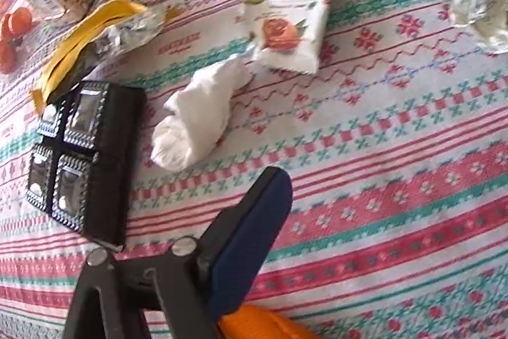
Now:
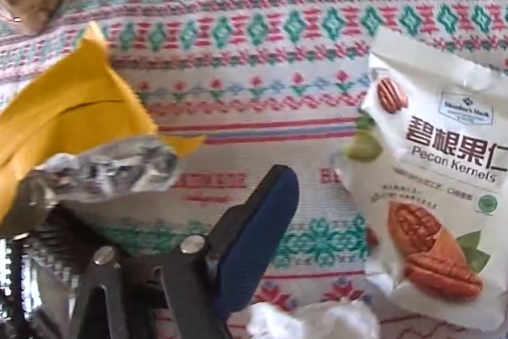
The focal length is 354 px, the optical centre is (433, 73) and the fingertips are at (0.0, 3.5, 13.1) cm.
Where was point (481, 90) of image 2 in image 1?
out of view
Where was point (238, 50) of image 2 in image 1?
out of view
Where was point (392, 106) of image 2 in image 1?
out of view
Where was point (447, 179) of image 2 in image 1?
[294, 2]
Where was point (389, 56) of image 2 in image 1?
out of view
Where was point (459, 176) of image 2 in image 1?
out of view
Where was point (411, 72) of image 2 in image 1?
out of view
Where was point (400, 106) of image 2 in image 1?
out of view
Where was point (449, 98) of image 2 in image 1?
out of view
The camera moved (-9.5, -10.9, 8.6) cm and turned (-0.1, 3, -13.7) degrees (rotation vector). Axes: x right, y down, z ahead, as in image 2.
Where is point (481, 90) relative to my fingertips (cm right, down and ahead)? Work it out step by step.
Same point in image 1: out of view, so can't triangulate
Depth by eye ≈ 13.0 cm
Right of the camera = (x − centre x) × depth / focal length = (481 − 433) × 13.0 / 354 = 1.8 cm
Down from the camera = (y − centre y) × depth / focal length = (90 − 73) × 13.0 / 354 = 0.6 cm
From the fingertips = (right, down, depth) − fingertips = (1.8, 0.6, 13.0) − (0.0, 3.5, 13.1) = (1.8, -2.9, -0.1) cm
Would the fingertips close on that exact spot? no
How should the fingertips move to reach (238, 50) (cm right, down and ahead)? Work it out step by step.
Same point in image 1: out of view, so can't triangulate
Depth by eye ≈ 13.6 cm
Right of the camera ≈ -8.5 cm
Down from the camera ≈ -1.0 cm
From the fingertips = (right, down, depth) − fingertips = (-8.5, -1.0, 13.6) − (0.0, 3.5, 13.1) = (-8.5, -4.5, 0.5) cm
Would the fingertips close on that exact spot? no
